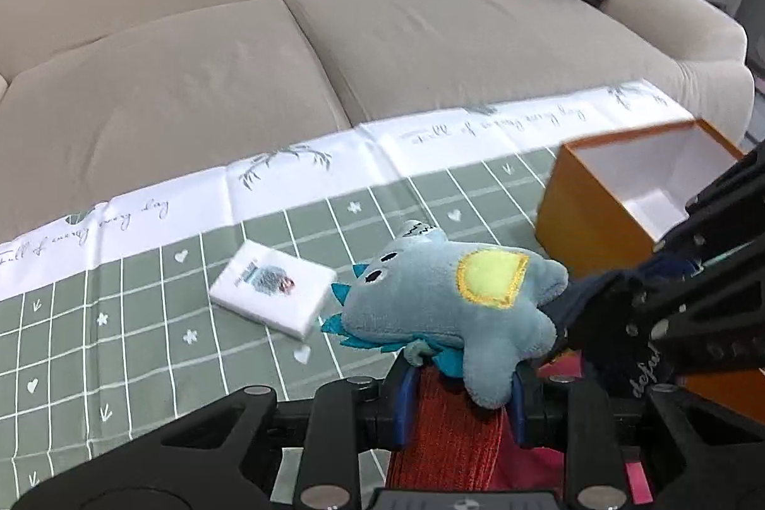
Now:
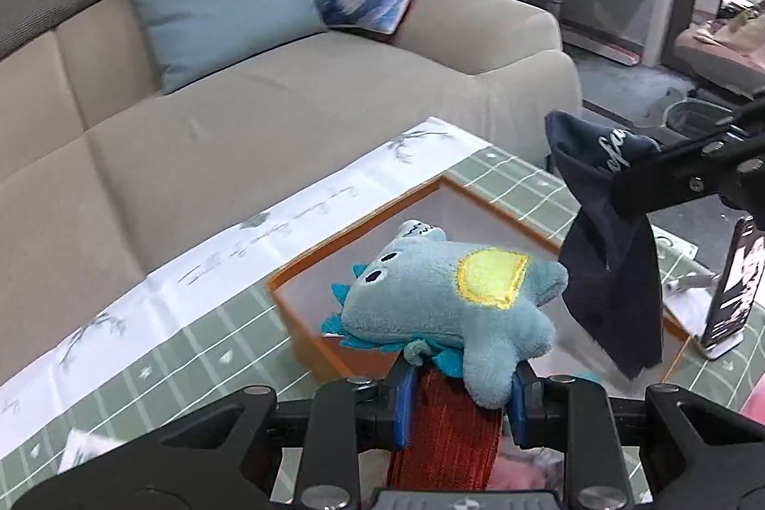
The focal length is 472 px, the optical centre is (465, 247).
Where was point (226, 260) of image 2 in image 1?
[456, 133]
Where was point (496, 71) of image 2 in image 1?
[694, 64]
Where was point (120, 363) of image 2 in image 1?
[322, 192]
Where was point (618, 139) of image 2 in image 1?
moved
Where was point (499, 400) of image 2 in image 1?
on the gripper
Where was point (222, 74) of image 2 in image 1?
out of view
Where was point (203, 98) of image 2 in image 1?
out of view
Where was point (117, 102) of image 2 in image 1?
out of view
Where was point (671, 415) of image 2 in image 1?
on the gripper
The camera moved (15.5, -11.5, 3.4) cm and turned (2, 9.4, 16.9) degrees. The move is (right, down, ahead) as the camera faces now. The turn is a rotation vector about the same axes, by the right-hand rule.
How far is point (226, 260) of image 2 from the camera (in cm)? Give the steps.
In image 1: (456, 133)
Lens distortion: too large to triangulate
Depth by eye ≈ 53.6 cm
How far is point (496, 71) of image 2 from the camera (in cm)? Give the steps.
In image 1: (694, 64)
Lens distortion: too large to triangulate
Depth by eye ≈ 96.5 cm
